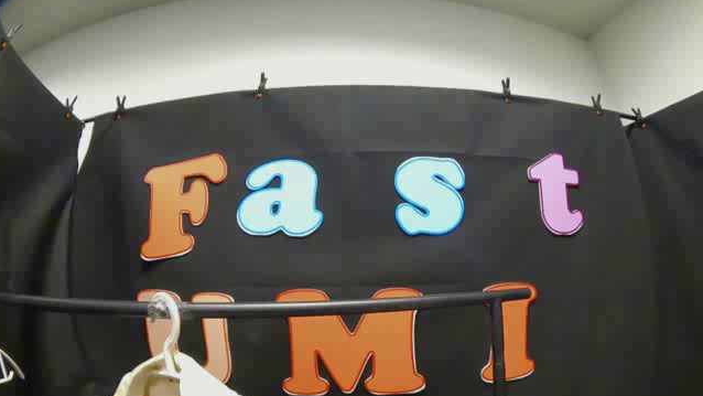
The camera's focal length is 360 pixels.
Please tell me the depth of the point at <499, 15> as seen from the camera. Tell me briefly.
2019mm.

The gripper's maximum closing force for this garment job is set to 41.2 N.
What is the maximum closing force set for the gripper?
The maximum closing force is set to 41.2 N.

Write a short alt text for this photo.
A garment hangs from a black rail in front of a dark backdrop with colourful letters spelling "Fast UMI".

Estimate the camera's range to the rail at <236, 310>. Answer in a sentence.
I'd say 358mm.

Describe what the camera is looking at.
Black cloth is clipped up as a backdrop in front of pale walls, with colourful cut-out letters on it reading "Fast UMI". In front of it runs a black bar with a cream-coloured garment on a white hanger. Part of another white hanger shows at the lower left.

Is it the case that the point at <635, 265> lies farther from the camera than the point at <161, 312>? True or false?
true

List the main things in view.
Black cloth, clips, colourful letters, black rail, white hanger, cream garment, pale walls

